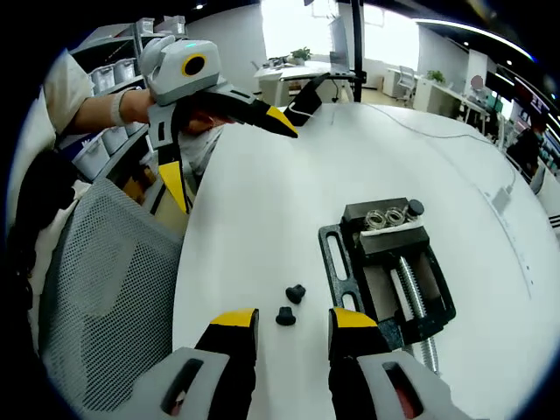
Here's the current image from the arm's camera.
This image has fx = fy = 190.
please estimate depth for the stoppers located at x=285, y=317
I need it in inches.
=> Around 6.0 in
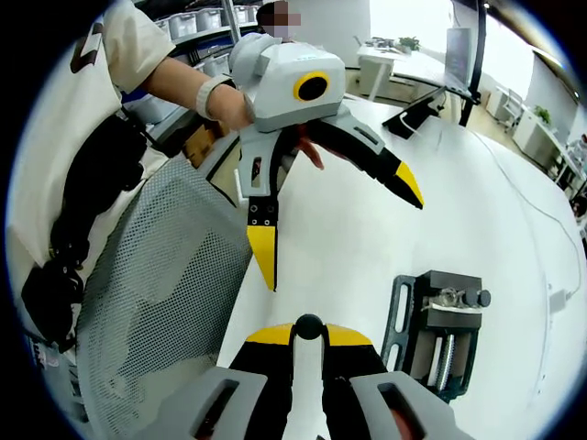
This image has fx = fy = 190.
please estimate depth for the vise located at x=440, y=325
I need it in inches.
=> Around 5.5 in
